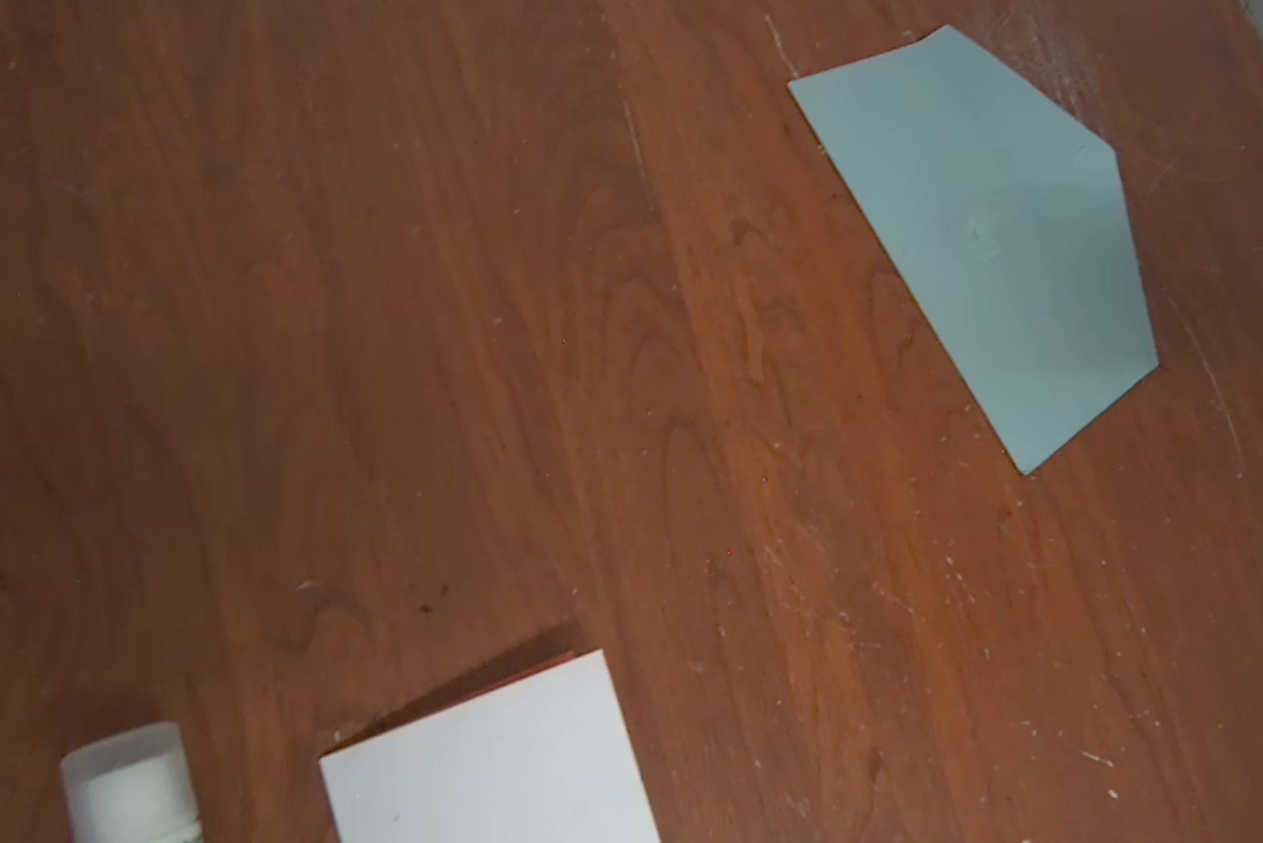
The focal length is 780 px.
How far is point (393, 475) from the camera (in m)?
0.263
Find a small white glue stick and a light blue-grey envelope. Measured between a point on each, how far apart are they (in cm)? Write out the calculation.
Small white glue stick: at (130, 797), depth ≈ 19.2 cm
Light blue-grey envelope: at (983, 182), depth ≈ 43.5 cm
Gap in the image plane ≈ 37.5 cm
Depth gap = 43.5 - 19.2 = 24.3 cm
Straight-line distance = √(gap in the image plane² + depth gap²) = √(37.5² + 24.3²) = 44.7 cm
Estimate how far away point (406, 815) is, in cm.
23.1
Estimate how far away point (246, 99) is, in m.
0.280
